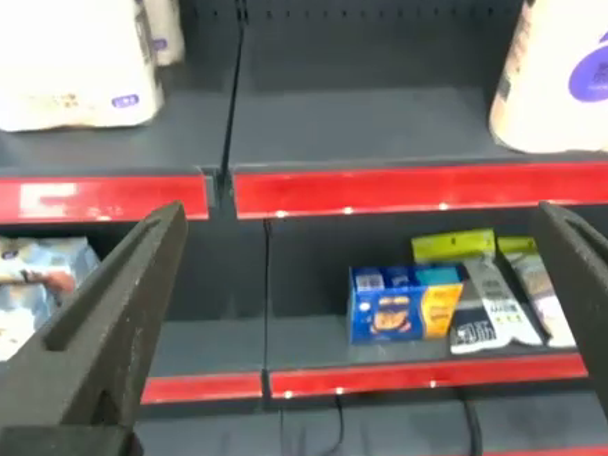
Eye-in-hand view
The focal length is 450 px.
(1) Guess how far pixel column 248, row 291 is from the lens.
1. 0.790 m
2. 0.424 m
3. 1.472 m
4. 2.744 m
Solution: 1. 0.790 m
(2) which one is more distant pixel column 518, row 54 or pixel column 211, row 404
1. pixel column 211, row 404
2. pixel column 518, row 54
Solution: 1. pixel column 211, row 404
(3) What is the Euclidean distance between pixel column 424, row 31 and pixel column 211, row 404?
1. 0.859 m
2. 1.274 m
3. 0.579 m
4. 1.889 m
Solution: 1. 0.859 m
